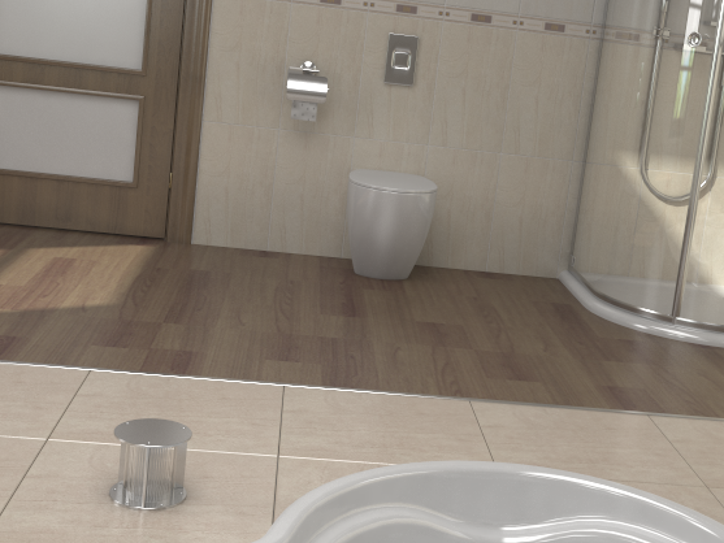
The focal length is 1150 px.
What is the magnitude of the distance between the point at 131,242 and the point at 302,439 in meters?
2.13

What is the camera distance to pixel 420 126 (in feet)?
15.3

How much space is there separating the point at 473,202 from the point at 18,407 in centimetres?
242

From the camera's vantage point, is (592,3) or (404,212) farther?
(592,3)

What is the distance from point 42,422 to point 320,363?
89 centimetres

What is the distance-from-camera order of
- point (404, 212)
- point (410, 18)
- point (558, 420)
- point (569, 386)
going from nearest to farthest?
point (558, 420) < point (569, 386) < point (404, 212) < point (410, 18)

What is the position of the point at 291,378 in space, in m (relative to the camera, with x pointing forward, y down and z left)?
(3.16, 0.29, 0.19)

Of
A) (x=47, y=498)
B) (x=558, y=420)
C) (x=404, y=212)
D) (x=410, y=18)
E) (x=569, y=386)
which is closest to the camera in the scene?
(x=47, y=498)

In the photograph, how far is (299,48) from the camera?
4.57 metres

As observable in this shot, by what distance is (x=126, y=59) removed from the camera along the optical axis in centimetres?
459

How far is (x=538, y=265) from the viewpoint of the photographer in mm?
4806

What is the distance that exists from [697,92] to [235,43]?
71.1 inches

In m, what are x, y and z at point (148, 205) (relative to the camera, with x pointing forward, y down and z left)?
(4.70, -0.27, 0.85)

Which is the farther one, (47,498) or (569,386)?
(569,386)

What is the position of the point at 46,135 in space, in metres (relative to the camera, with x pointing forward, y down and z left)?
(4.64, -0.54, 1.25)

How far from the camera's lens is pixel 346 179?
185 inches

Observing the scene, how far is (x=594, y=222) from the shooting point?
4443 millimetres

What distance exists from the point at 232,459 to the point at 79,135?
243cm

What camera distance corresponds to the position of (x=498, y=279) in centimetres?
467

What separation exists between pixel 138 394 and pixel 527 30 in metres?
2.43

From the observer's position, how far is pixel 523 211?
4.75 metres

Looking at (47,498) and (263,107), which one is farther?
(263,107)

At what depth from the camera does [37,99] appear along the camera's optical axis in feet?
15.1
